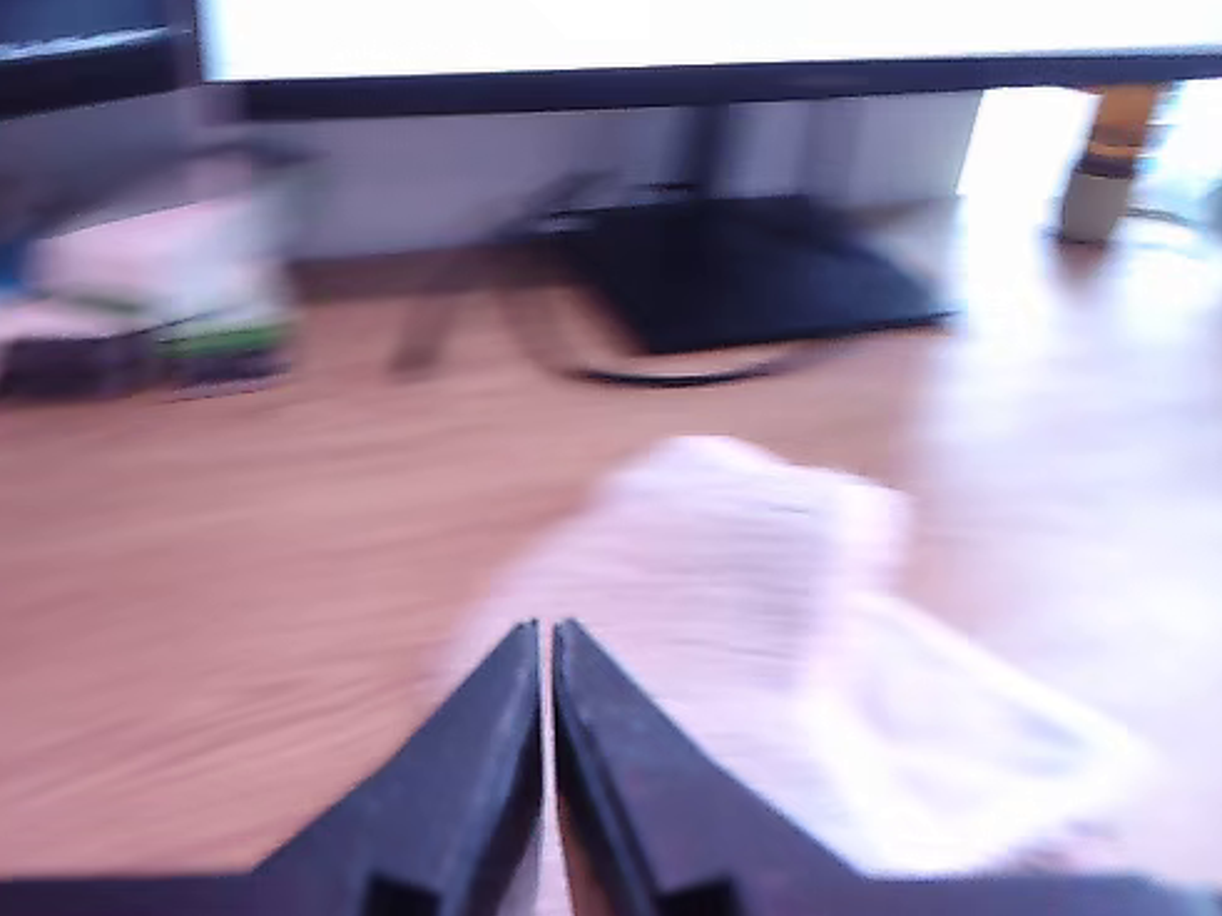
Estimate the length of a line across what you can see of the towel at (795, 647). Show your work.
Actual size ≈ 18.5 cm
Opposite edges: (539, 543), (1134, 785)
Size in pixels = √((1134 − 539)² + (785 − 543)²) = 642 px
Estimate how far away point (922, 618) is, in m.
0.36
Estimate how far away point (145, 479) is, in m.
0.41
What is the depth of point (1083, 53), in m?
0.55
